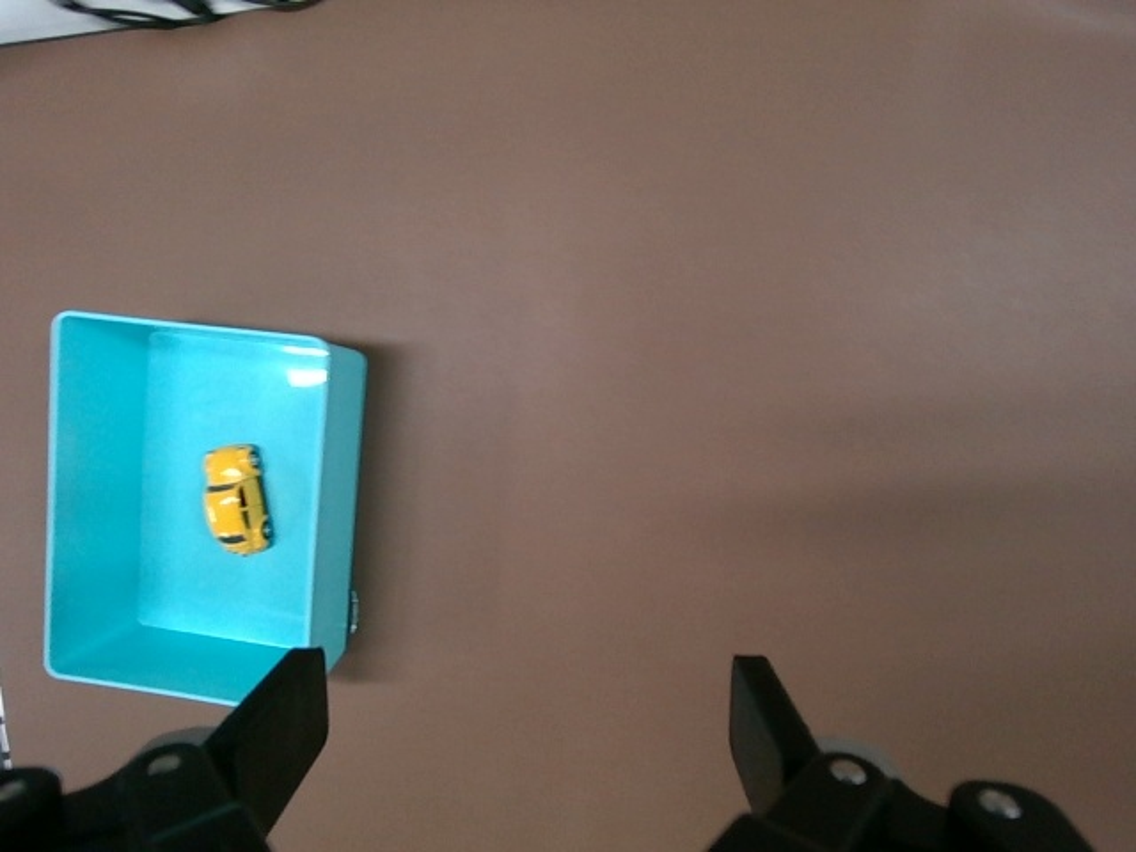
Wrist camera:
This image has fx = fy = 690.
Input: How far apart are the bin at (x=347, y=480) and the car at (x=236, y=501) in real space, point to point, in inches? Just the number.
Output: 4.5
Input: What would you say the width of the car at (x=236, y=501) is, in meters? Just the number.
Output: 0.053
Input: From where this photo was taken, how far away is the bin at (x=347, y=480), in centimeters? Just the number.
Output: 62.7
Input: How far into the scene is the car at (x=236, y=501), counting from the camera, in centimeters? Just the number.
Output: 64.6
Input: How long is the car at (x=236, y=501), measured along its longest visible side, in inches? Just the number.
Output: 4.2
